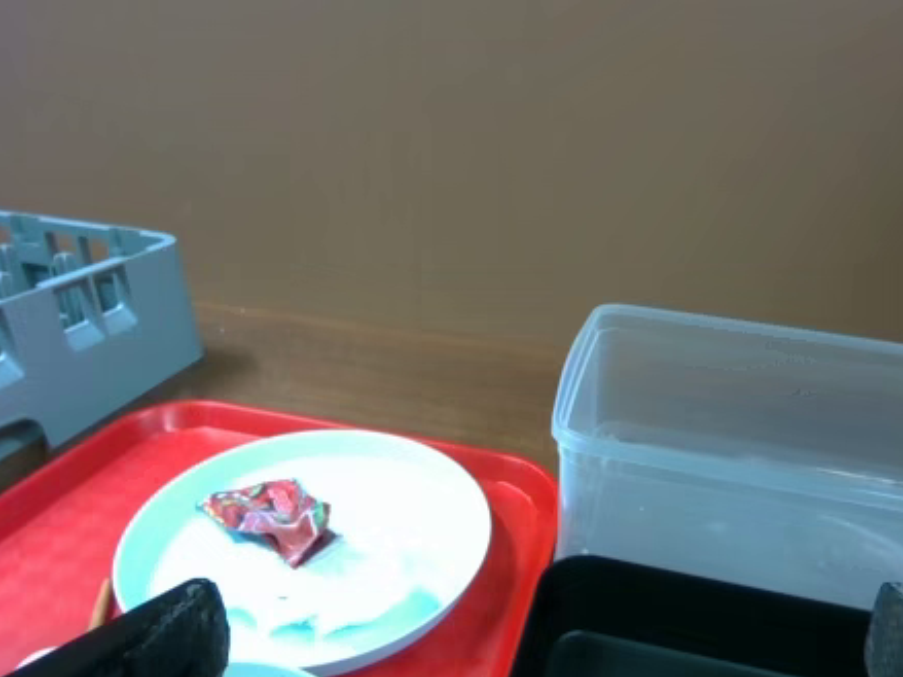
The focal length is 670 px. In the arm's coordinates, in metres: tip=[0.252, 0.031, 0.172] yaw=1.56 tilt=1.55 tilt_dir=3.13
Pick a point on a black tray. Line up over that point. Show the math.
Black tray: pixel (665, 655)
Where the gripper would land: below the picture
Error right in the picture ≈ 0.070 m
Error up in the picture ≈ 0.159 m
Picture right, in the arm's axes = (cos(yaw), sin(yaw)) = (cos(1.56), sin(1.56)) = (0.011, 1.000)
Picture up, in the arm's axes = (-sin(yaw), cos(yaw)) = (-1.000, 0.011)
Move = error right × picture right + error up × picture up = 0.070 × (0.011, 1.000) + 0.159 × (-1.000, 0.011) = (-0.158, 0.072) m
Goal = tip + move = (0.252, 0.031) + (-0.158, 0.072) = (0.094, 0.103) m
Length of the move = √((-0.158)² + 0.072²) = 0.174 m
Lined up before moving (within 0.02 m)? 0.174 ≥ 0.02, so no
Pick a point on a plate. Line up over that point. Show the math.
Plate: pixel (385, 579)
Where the gripper would land: below the picture
Error right in the picture ≈ -0.071 m
Error up in the picture ≈ 0.192 m
Picture right, in the arm's axes = (cos(yaw), sin(yaw)) = (cos(1.56), sin(1.56)) = (0.011, 1.000)
Picture up, in the arm's axes = (-sin(yaw), cos(yaw)) = (-1.000, 0.011)
Move = error right × picture right + error up × picture up = -0.071 × (0.011, 1.000) + 0.192 × (-1.000, 0.011) = (-0.193, -0.069) m
Goal = tip + move = (0.252, 0.031) + (-0.193, -0.069) = (0.059, -0.038) m
Length of the move = √((-0.193)² + (-0.069)²) = 0.205 m
Lined up before moving (within 0.02 m)? 0.205 ≥ 0.02, so no
